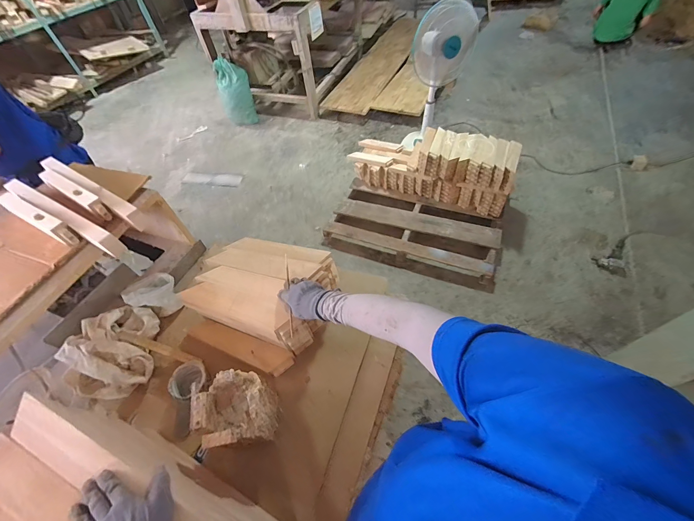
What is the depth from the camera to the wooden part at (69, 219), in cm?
65.7
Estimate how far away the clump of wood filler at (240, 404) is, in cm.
59.8
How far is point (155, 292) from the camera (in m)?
0.78
